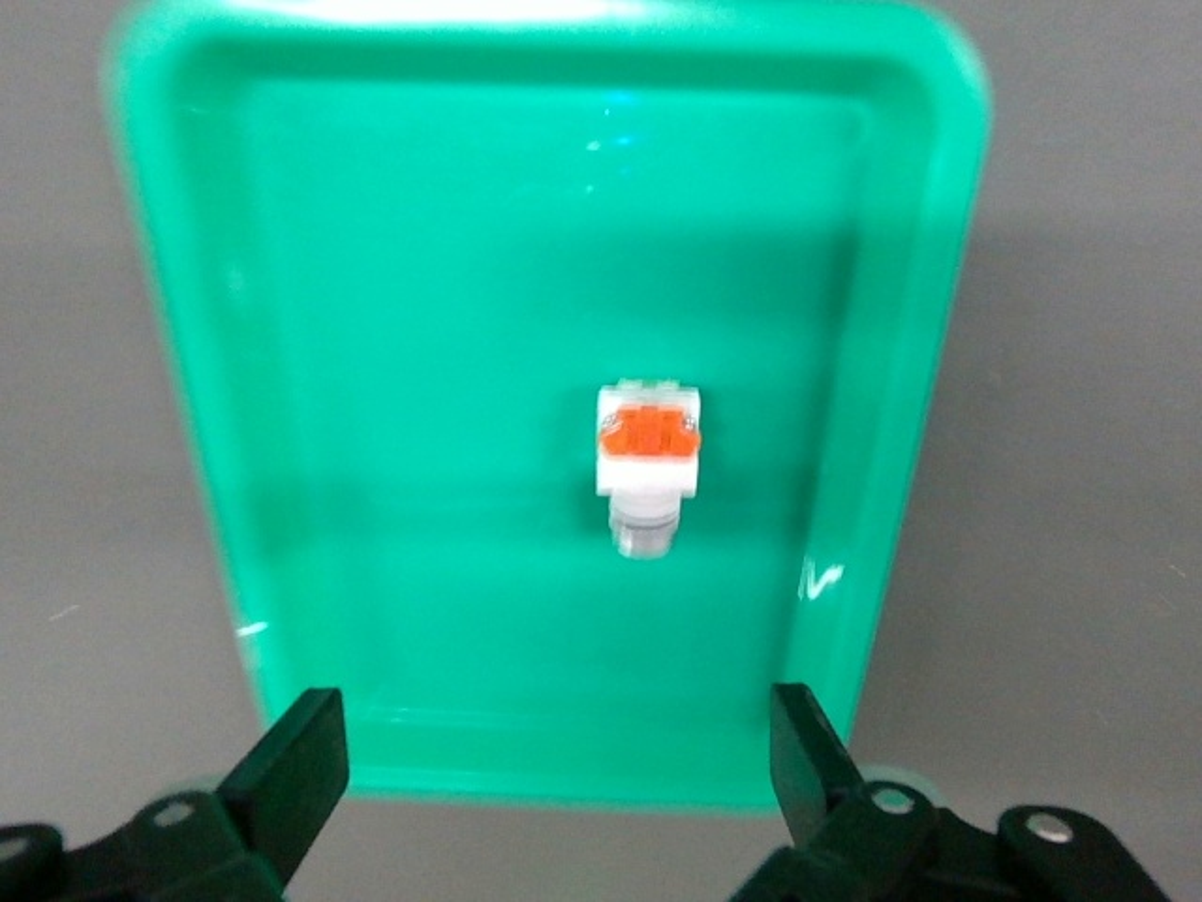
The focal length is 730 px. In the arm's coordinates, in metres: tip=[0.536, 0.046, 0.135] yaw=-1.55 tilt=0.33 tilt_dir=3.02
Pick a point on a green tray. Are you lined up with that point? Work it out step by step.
Green tray: at (432, 220)
Where the gripper would land: (597, 466)
Error right in the picture ≈ -0.056 m
Error up in the picture ≈ 0.098 m
Picture right, in the arm's axes = (cos(yaw), sin(yaw)) = (cos(-1.55), sin(-1.55)) = (0.021, -1.000)
Picture up, in the arm's axes = (-sin(yaw), cos(yaw)) = (1.000, 0.021)
Move = error right × picture right + error up × picture up = -0.056 × (0.021, -1.000) + 0.098 × (1.000, 0.021) = (0.097, 0.058) m
Target = tip + move = (0.536, 0.046) + (0.097, 0.058) = (0.633, 0.104) m
Distance to move = √(0.097² + 0.058²) = 0.113 m
Lined up (within 0.02 m)? 0.113 ≥ 0.02, so no
